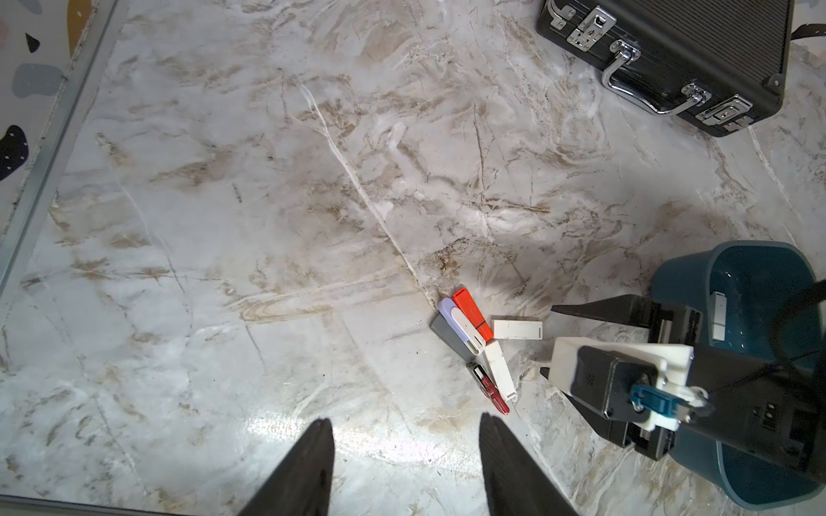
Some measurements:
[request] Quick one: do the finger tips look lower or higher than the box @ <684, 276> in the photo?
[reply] lower
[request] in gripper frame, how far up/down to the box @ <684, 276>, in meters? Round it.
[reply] down 0.06 metres
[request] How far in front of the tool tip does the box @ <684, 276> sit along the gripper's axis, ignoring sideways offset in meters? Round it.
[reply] 0.20 metres
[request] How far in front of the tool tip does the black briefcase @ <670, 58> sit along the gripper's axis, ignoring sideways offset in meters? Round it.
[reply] 0.31 metres
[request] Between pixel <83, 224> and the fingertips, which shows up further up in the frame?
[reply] pixel <83, 224>
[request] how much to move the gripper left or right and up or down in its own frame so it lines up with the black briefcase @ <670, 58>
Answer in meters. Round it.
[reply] right 0.28 metres, up 0.13 metres
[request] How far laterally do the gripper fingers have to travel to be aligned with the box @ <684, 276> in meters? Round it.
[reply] right 0.29 metres
